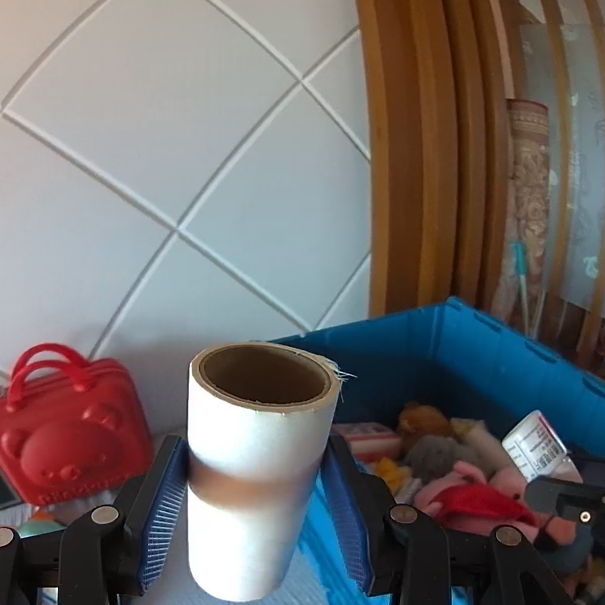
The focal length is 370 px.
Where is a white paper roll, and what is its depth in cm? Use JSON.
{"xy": [260, 408], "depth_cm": 8.8}
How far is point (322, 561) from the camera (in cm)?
34.5
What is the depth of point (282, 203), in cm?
73.3
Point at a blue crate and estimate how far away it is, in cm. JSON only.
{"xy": [447, 357], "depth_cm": 62.9}
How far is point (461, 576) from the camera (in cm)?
6.2
